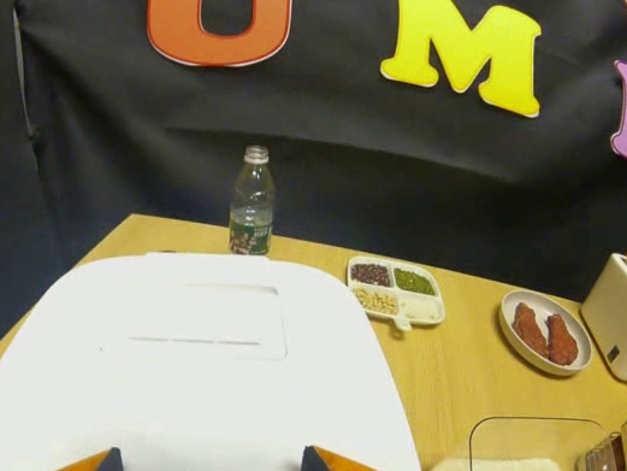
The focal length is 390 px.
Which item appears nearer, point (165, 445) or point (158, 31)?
point (165, 445)

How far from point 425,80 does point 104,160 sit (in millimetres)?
654

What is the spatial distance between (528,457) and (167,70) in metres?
0.85

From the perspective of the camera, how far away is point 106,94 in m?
0.64

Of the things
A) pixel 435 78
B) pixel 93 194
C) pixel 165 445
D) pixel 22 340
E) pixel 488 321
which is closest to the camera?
pixel 165 445

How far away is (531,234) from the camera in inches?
28.57

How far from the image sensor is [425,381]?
40.2 cm

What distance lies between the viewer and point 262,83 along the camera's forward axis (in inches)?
25.65

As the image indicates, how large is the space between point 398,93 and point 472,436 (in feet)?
2.03

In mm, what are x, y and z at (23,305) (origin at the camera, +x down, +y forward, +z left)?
(156, 666, 642)

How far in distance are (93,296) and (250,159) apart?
0.996 ft

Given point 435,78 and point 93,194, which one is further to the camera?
point 93,194

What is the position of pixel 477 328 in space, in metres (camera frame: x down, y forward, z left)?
(0.140, 0.519, -0.248)

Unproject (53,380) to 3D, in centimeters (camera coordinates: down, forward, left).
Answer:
(7.9, 14.5, 12.7)

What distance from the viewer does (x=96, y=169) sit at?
0.70m

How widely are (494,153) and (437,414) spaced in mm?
550

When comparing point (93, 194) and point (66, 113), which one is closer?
point (66, 113)

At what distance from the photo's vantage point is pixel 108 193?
2.394 feet

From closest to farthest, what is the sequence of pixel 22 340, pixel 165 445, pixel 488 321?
pixel 165 445 < pixel 22 340 < pixel 488 321

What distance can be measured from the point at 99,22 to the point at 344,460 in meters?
0.85

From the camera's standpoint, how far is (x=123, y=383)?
155 mm

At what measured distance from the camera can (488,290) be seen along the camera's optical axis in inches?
24.80

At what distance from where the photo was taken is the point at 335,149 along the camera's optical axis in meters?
0.70
